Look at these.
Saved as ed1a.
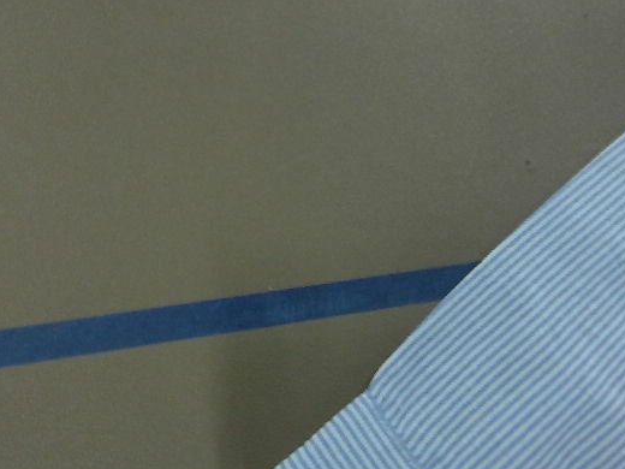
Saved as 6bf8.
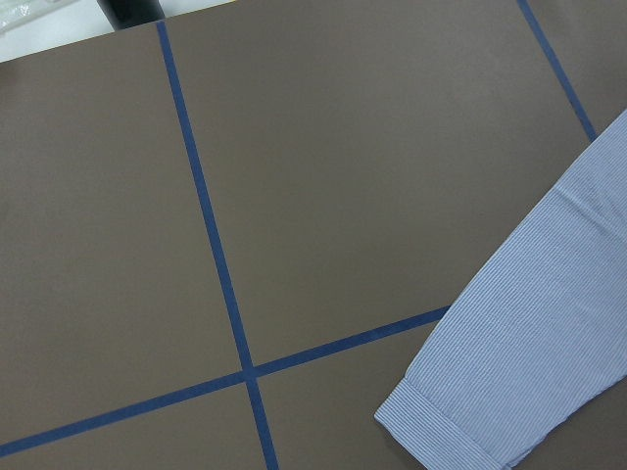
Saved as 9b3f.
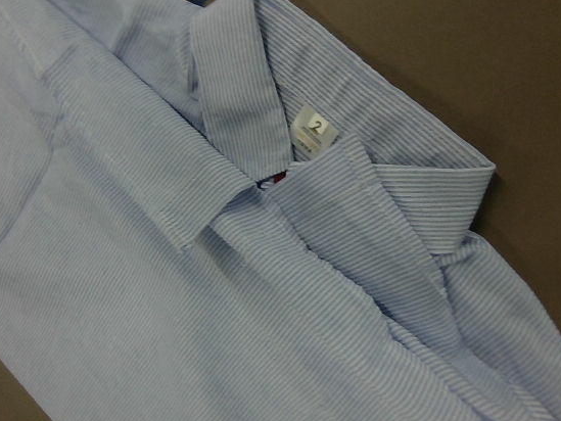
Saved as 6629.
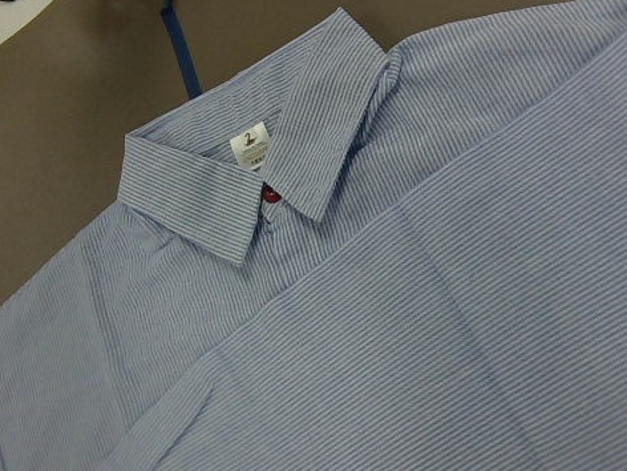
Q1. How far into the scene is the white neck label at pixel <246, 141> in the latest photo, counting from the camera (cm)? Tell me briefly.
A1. I'd say 37.6 centimeters.

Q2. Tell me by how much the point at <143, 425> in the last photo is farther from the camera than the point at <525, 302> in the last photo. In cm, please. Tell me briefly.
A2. The point at <143, 425> in the last photo is 9.3 centimeters farther back.

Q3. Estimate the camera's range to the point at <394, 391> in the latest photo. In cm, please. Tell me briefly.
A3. 32.0 centimeters or so.

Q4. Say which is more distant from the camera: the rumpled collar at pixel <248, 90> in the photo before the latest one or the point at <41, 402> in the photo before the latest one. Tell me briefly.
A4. The point at <41, 402> in the photo before the latest one sits farther back.

